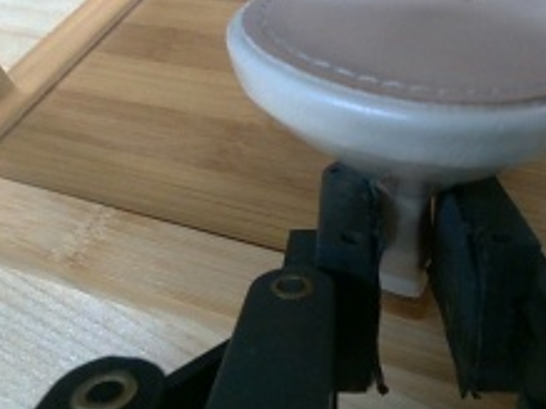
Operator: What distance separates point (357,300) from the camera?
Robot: 73mm
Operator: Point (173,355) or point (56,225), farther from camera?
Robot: Point (56,225)
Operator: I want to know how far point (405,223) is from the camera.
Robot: 89mm
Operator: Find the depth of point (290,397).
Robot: 53mm
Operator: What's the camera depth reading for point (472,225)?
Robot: 74mm
